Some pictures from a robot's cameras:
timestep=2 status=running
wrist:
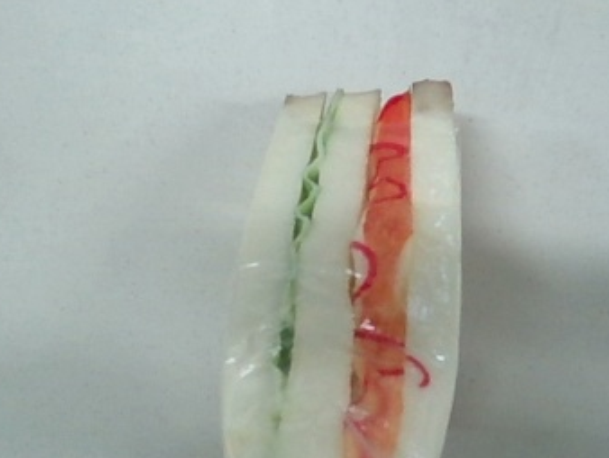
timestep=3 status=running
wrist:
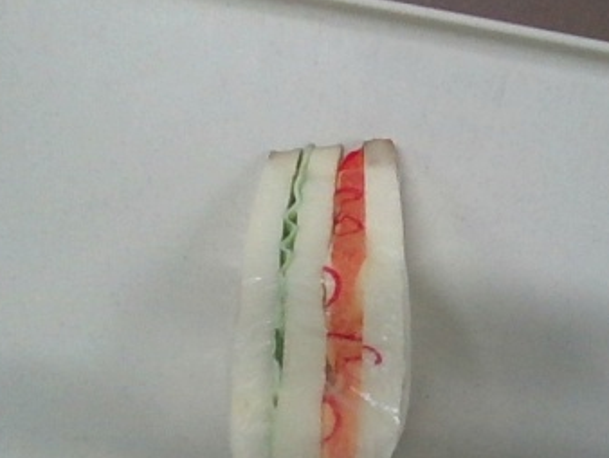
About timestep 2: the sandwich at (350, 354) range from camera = 15.0 cm.
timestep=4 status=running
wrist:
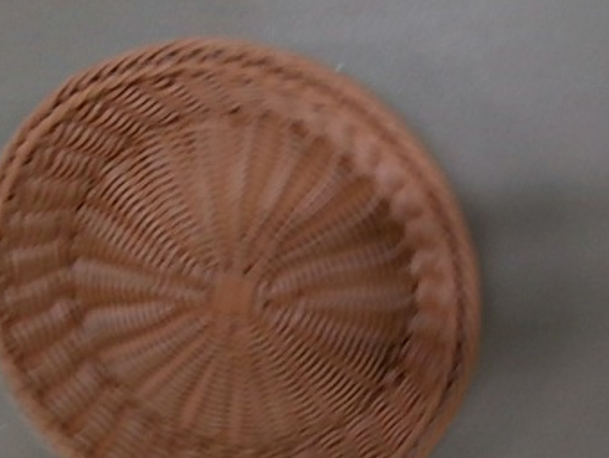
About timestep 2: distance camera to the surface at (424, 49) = 22.0 cm.
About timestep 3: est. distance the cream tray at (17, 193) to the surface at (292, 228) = 12.2 cm.
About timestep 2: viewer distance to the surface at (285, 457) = 14.1 cm.
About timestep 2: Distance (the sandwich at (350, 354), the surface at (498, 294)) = 9.5 cm.
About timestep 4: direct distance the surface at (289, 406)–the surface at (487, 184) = 19.0 cm.
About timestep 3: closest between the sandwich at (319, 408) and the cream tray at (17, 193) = The sandwich.
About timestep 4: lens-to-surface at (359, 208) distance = 41.9 cm.
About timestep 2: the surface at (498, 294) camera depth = 22.8 cm.
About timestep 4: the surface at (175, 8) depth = 43.1 cm.
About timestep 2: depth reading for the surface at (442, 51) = 21.9 cm.
